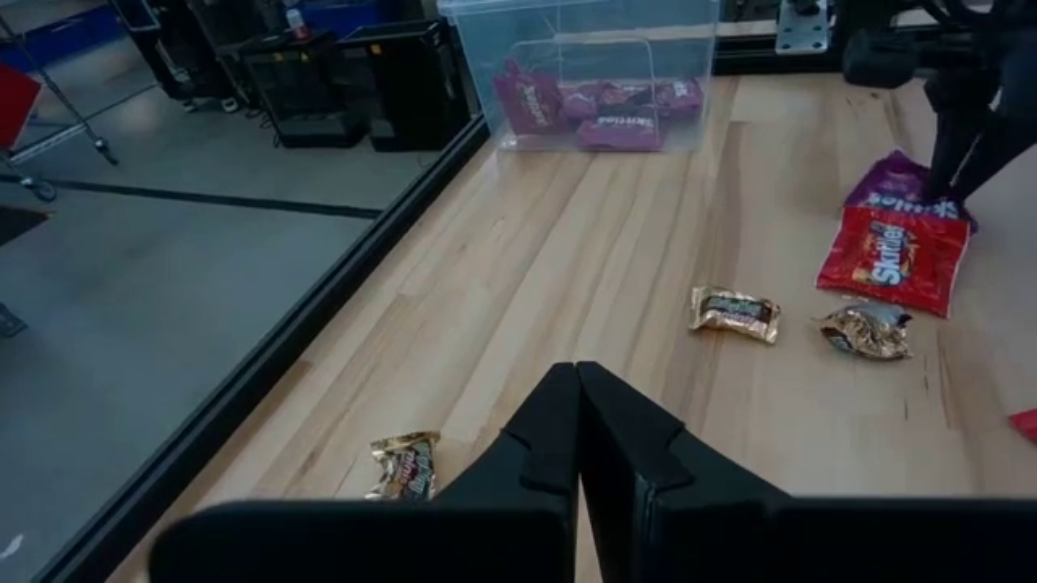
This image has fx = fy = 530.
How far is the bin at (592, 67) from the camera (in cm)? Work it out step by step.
Physical span ≈ 21.6 cm
Edges: (472, 75), (708, 75)
Span in pixels = 708 − 472 = 236 px
Depth = focal length × physical span ÷ span in pixels = 530 × 21.6 ÷ 236 = 48.5 cm
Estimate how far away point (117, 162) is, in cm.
327.6
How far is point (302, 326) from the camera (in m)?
0.379
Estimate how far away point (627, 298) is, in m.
0.357
